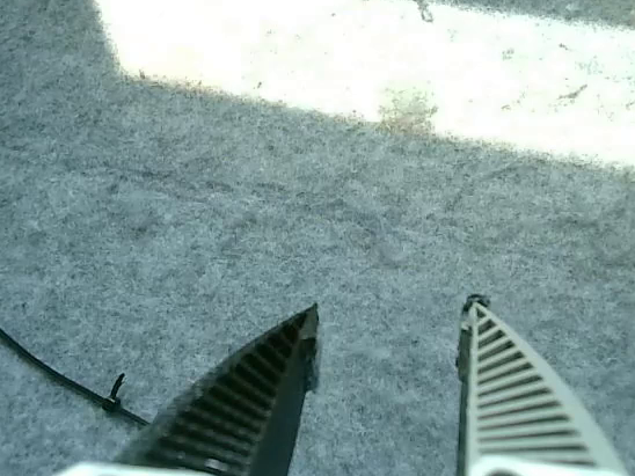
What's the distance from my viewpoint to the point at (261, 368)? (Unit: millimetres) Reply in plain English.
In camera coordinates, the point at (261, 368) has a depth of 109 mm.
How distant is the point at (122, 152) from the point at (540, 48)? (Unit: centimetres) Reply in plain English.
The direct distance between the point at (540, 48) and the point at (122, 152) works out to 18.6 cm.
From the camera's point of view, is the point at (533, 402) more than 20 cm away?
No.
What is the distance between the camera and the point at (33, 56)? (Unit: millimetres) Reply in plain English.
The depth of the point at (33, 56) is 253 mm.
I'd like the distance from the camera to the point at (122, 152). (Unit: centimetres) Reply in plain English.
The range from the camera to the point at (122, 152) is 23.0 cm.
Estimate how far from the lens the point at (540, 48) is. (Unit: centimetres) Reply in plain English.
The point at (540, 48) appears at a camera distance of 22.5 cm.
